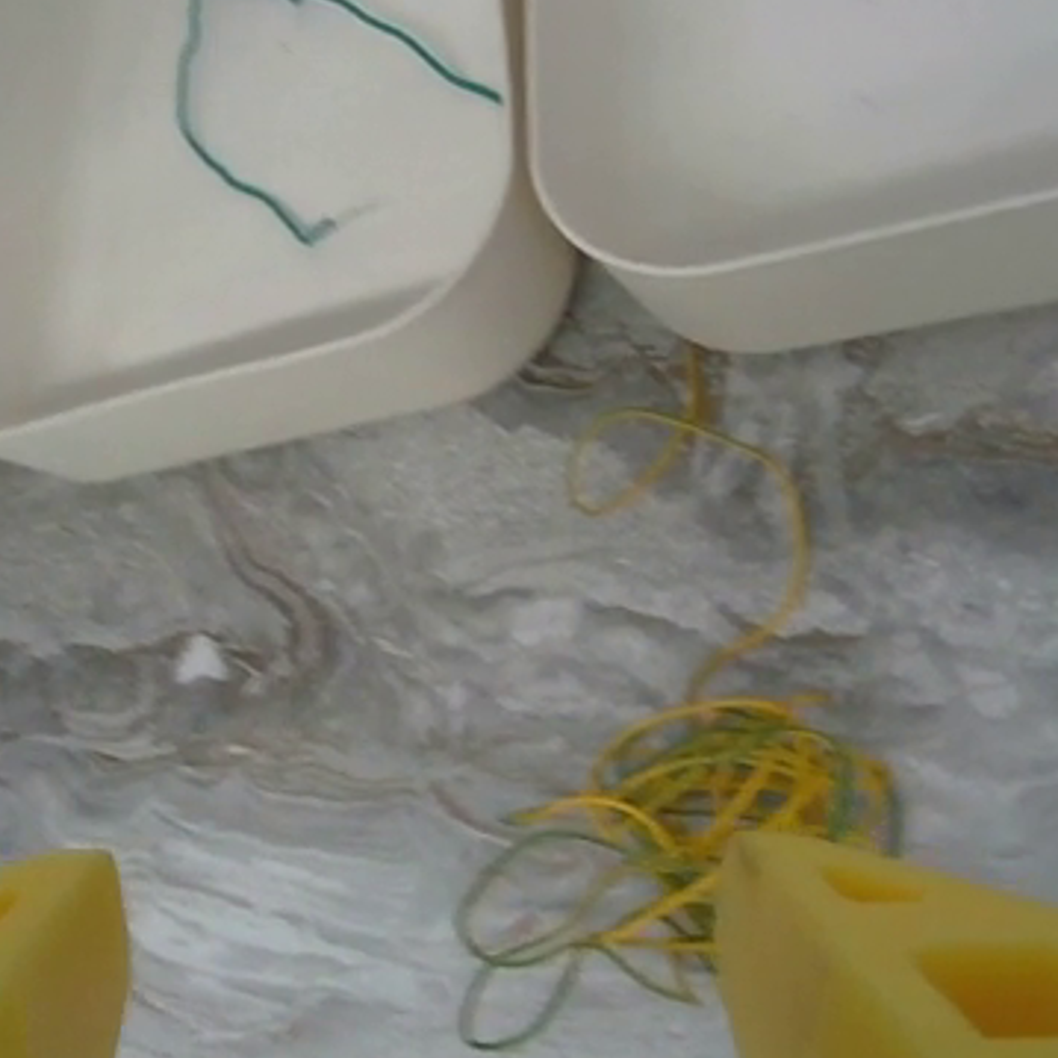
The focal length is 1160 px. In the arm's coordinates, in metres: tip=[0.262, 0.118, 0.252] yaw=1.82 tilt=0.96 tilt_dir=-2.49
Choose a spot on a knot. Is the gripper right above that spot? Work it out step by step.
Knot: at (714, 814)
Going straight down, the gripper lands at: (886, 932)
Error right in the image ≈ -0.038 m
Error up in the image ≈ 0.030 m
Image right, in the arm's axes = (cos(yaw), sin(yaw)) = (cos(1.82), sin(1.82)) = (-0.247, 0.969)
Image up, in the arm's axes = (-sin(yaw), cos(yaw)) = (-0.969, -0.247)
Move = error right × image right + error up × image up = -0.038 × (-0.247, 0.969) + 0.030 × (-0.969, -0.247) = (-0.020, -0.044) m
Goal = tip + move = (0.262, 0.118) + (-0.020, -0.044) = (0.242, 0.074) m
Distance to move = √((-0.020)² + (-0.044)²) = 0.048 m
Lined up (within 0.02 m)? 0.048 ≥ 0.02, so no
